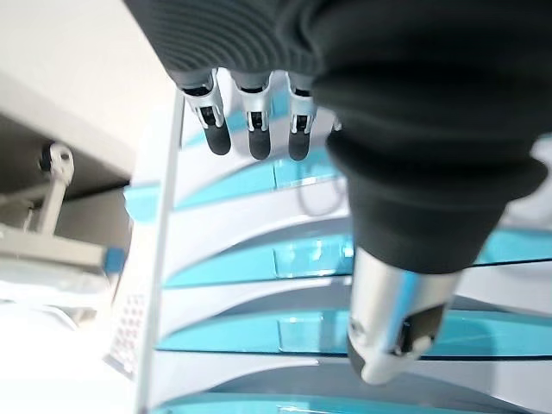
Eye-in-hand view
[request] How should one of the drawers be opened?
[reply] It should be pulled outward gently and evenly by the edge of its front.
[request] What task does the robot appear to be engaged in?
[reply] The robot appears to be reaching toward a set of drawers, possibly to open one.
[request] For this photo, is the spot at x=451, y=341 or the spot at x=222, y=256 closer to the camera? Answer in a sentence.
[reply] Of the spot at x=451, y=341 and the spot at x=222, y=256, the camera is closer to the spot at x=451, y=341.
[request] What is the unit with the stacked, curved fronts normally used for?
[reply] Storing items
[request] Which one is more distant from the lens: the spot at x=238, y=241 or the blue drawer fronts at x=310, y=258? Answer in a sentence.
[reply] Of the pair the spot at x=238, y=241 and the blue drawer fronts at x=310, y=258, the one farther out is the spot at x=238, y=241.
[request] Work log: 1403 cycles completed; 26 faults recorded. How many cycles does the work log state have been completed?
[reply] 1403 cycles
